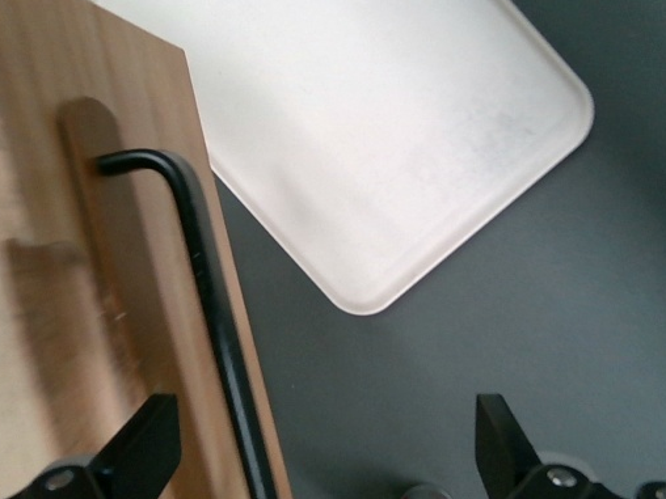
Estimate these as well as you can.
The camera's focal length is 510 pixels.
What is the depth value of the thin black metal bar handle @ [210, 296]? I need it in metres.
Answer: About 0.178 metres
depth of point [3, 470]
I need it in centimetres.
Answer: About 15.0 centimetres
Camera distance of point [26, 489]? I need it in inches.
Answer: About 4.0 inches
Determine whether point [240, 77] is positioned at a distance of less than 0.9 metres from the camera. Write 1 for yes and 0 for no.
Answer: 1
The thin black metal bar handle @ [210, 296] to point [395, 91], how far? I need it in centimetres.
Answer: About 29.9 centimetres
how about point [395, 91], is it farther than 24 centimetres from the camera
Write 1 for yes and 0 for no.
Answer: 1
